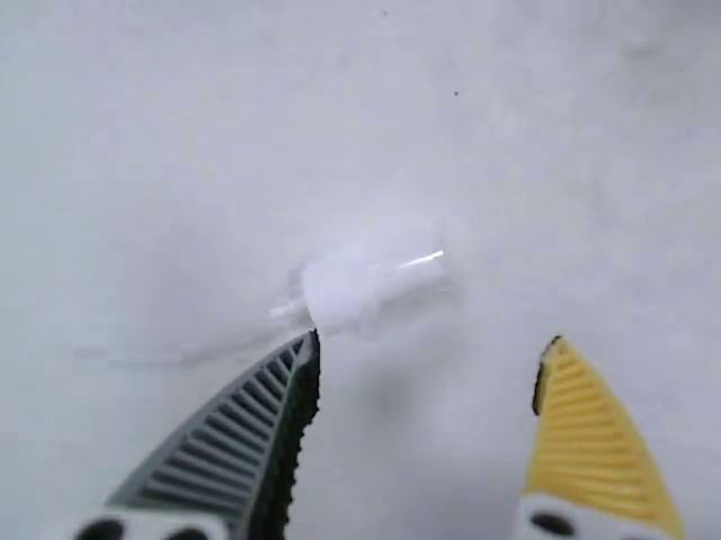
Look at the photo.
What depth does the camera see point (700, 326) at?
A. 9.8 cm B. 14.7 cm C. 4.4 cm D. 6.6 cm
B
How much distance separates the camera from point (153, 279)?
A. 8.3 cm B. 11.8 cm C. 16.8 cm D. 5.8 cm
C
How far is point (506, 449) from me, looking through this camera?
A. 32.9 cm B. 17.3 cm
B
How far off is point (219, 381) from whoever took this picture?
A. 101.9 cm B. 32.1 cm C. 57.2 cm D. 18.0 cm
D
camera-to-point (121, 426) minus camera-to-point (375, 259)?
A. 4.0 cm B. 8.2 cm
A
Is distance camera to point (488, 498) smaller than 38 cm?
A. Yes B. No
A
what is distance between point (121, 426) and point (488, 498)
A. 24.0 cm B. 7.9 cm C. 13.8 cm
C
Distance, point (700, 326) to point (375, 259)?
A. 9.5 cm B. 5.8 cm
A
